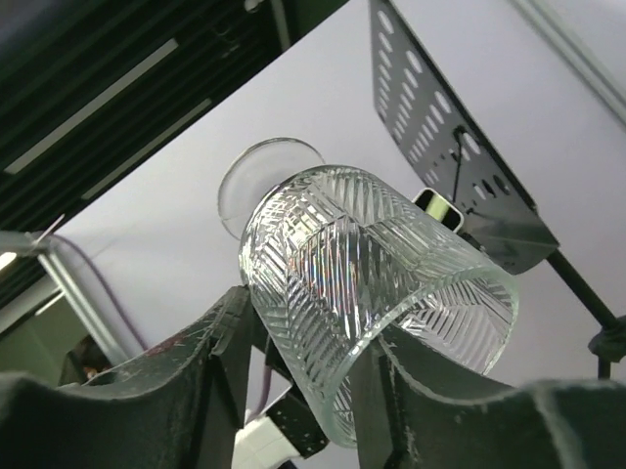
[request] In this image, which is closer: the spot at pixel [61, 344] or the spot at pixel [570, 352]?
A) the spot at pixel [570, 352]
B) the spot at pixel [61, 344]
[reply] A
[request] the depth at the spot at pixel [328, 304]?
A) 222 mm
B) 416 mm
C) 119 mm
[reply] C
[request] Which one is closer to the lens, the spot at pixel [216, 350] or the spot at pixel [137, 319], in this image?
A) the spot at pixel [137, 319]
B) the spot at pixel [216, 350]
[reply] B
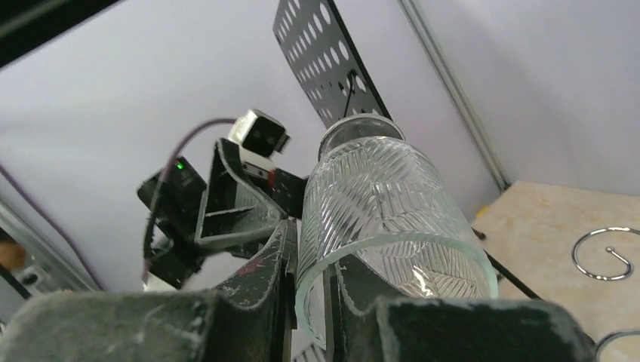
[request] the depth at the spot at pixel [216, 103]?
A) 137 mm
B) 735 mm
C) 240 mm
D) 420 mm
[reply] B
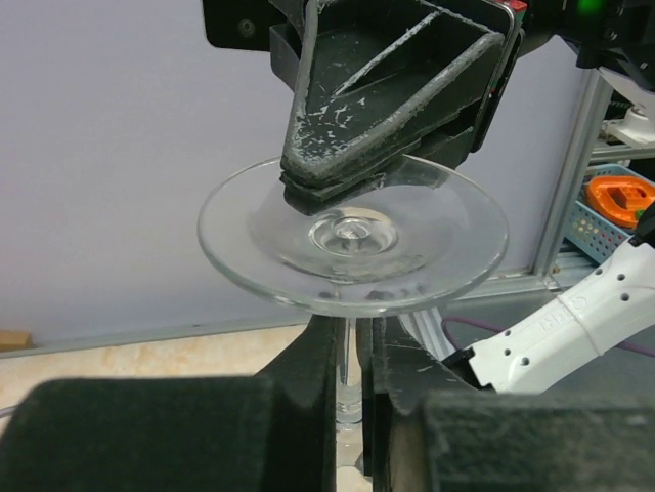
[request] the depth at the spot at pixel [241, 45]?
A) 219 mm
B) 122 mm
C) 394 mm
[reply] A
